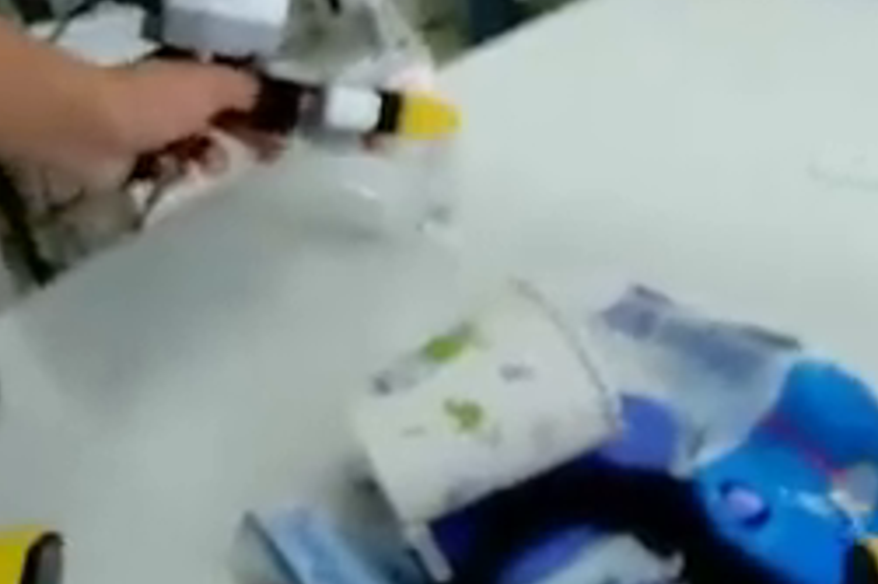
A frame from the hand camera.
Give the depth of the white paper cup at (501,400) relative to the camera. In centimetres, please. No need to be exact. Say it as you would aloud.

twenty-four centimetres

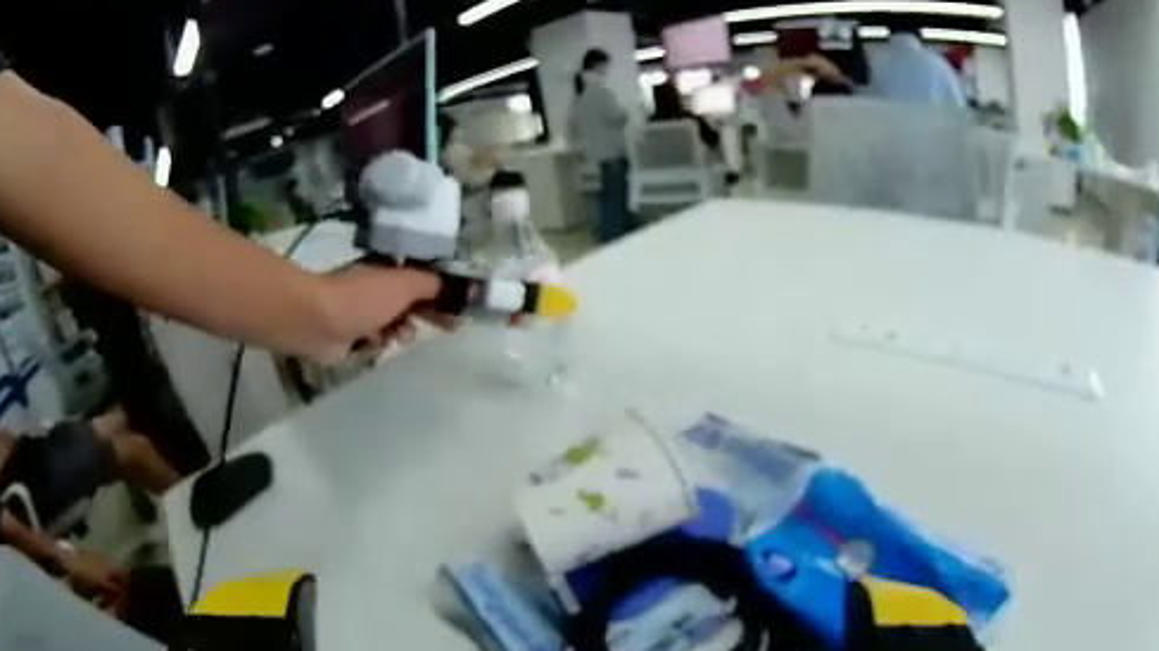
Give the depth of the white paper cup at (613,490) relative to the camera. In centimetres, please. No need to be exact. Say it as you would aloud.

twenty-four centimetres

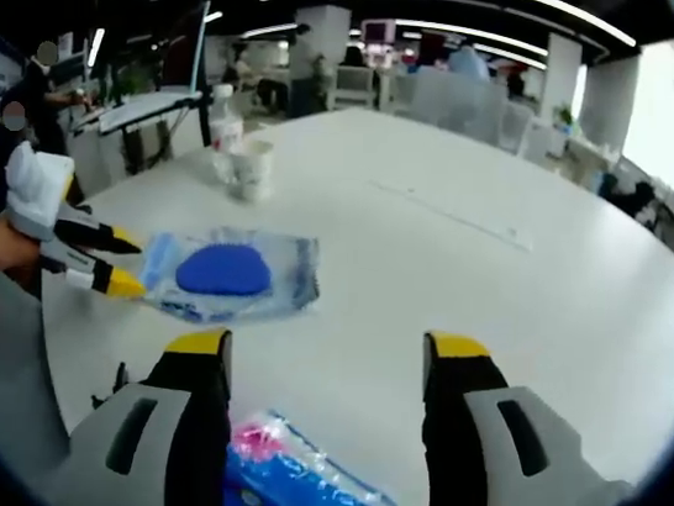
Give the depth of the paper cup at (252,156) relative to the camera. In centimetres, please. No need to be exact. Say it as you would aloud.

thirty-six centimetres

